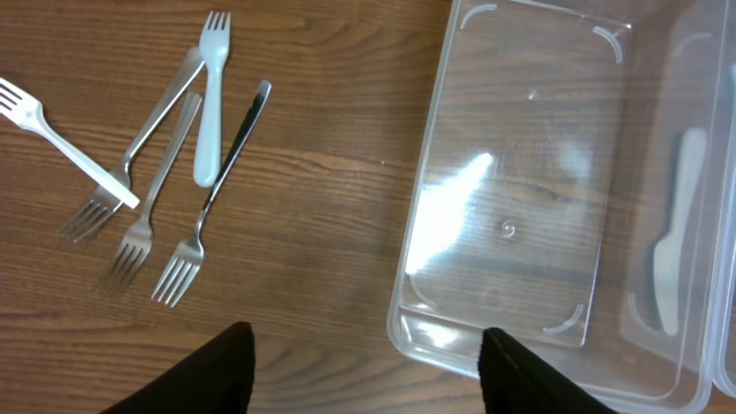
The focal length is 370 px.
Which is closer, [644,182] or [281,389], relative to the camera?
[281,389]

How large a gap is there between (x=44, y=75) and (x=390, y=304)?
0.359 meters

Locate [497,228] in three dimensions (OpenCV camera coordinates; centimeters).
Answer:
(10.7, 1.7, 31.3)

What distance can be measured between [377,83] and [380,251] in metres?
0.146

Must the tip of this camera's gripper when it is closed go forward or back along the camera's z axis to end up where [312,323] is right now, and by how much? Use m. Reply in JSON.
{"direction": "forward", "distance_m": 0.208}

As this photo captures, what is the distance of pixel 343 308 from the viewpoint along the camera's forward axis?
0.304 meters

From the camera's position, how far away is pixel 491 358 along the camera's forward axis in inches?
3.40

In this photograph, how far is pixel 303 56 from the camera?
1.078 ft

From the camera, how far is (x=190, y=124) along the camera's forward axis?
31.9 cm

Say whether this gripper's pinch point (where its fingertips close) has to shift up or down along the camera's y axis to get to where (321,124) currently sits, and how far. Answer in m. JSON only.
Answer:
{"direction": "up", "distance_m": 0.105}

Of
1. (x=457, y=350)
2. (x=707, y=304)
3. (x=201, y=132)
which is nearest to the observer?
(x=707, y=304)

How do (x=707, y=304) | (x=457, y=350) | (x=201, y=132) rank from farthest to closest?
1. (x=201, y=132)
2. (x=457, y=350)
3. (x=707, y=304)

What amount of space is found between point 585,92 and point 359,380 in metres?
0.313

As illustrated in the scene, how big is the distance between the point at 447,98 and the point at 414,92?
0.097 ft

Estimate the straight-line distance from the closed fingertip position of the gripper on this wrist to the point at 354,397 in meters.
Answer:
0.233

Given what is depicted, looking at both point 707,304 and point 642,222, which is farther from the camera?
point 642,222

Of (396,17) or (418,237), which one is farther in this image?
(396,17)

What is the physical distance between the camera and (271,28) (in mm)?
331

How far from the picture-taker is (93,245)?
0.307 m

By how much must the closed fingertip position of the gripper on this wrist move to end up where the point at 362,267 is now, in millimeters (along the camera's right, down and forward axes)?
(-4, 15, 213)

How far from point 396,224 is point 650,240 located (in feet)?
0.709

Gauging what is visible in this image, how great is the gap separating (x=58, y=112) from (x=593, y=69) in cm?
47.2

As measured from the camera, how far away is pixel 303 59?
0.328 metres

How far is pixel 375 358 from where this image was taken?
0.985ft

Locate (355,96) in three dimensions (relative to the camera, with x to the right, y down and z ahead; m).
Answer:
(-0.012, -0.097, 0.325)

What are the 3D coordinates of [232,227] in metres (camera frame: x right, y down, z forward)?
(-0.114, 0.016, 0.311)

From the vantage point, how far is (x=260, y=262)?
0.308 m
